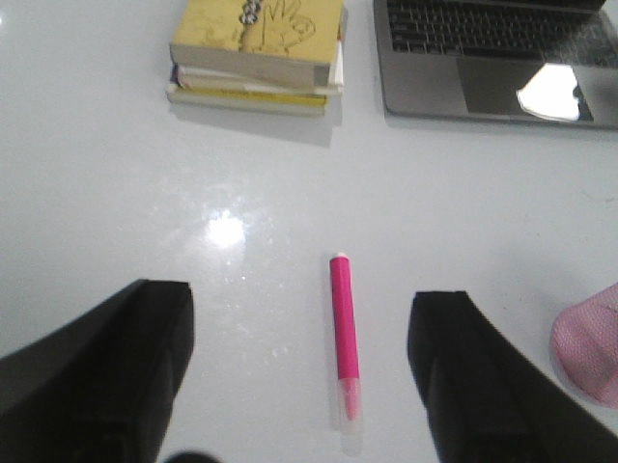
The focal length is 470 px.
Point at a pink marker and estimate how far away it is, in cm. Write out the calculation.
Pixel: (351, 412)
Opposite edges: (340, 254), (352, 434)
Span in pixels = √((352 - 340)² + (434 - 254)²) = 180 px
Real span ≈ 12.9 cm
Depth = focal length × real span / span in pixels = 470 × 12.9 / 180 = 33.7 cm
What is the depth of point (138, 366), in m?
0.08
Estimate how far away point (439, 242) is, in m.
0.41
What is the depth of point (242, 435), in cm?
31.9
